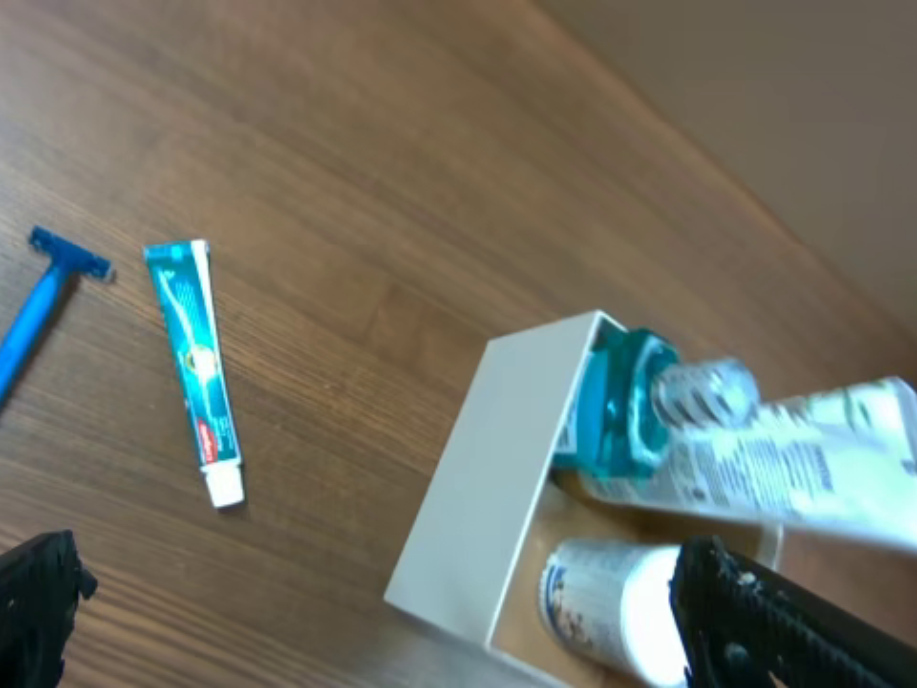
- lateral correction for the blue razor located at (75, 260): Left.
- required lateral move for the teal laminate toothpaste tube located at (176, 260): Left.
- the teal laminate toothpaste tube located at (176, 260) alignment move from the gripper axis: 11.0 cm left, 3.4 cm down.
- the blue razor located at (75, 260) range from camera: 31.1 cm.
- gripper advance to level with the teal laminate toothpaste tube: 25.0 cm.
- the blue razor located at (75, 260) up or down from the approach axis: Down.
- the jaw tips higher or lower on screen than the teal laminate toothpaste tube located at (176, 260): Lower.
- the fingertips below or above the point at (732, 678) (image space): Above.
